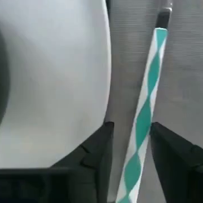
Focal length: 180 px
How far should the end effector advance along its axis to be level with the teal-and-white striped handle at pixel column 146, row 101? 0.9 cm.
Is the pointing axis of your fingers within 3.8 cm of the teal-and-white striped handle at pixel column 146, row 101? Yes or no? Yes.
